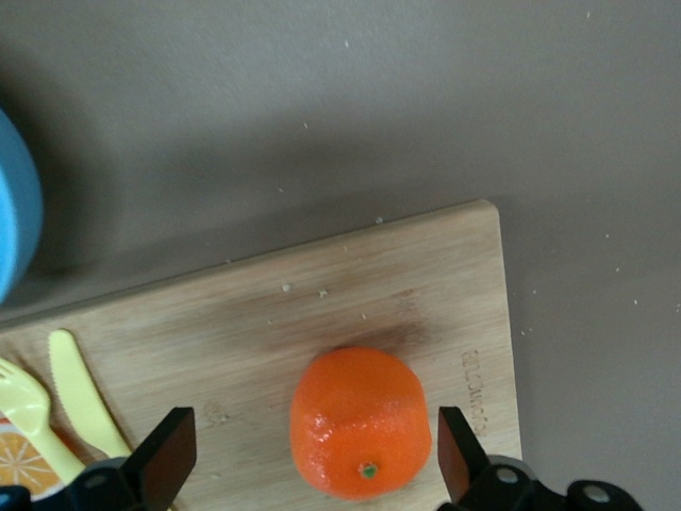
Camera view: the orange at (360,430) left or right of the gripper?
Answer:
right
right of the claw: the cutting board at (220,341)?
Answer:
No
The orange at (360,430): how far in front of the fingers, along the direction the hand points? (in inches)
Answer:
0.7
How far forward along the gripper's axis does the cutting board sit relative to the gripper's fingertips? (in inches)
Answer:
2.3
